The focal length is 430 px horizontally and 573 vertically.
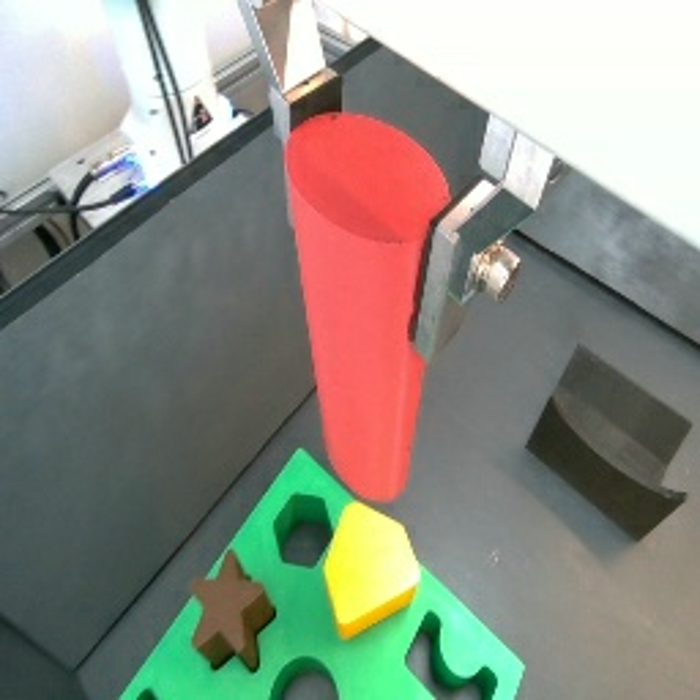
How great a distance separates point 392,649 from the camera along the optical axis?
32.8 cm

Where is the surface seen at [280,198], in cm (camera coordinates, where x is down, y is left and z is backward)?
(-12.7, 6.7, -46.8)

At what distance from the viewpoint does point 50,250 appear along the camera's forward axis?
0.747m

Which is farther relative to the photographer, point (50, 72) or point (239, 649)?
point (50, 72)

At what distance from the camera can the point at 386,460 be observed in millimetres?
209

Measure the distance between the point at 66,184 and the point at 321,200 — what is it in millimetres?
724

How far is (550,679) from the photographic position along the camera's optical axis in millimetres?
359

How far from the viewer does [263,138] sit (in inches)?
17.83

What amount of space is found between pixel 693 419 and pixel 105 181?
795mm

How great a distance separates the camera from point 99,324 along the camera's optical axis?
1.232 feet

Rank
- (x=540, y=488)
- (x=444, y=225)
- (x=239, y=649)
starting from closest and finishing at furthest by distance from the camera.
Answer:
(x=444, y=225) < (x=239, y=649) < (x=540, y=488)

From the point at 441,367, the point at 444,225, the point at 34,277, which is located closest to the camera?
the point at 444,225

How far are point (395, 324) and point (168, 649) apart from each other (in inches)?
11.95

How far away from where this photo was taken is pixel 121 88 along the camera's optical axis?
31.55 inches

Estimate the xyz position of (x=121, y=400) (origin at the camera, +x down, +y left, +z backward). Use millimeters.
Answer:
(32, 199, -385)

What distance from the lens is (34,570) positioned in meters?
0.350

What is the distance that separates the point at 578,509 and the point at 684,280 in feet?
0.879

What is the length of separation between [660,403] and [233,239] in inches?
18.09

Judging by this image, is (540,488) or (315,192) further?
(540,488)

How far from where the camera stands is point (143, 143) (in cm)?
57.3

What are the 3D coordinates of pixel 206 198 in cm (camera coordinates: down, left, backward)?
(-11.6, 13.5, -42.5)

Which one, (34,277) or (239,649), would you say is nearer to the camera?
(239,649)

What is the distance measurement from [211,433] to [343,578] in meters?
0.192
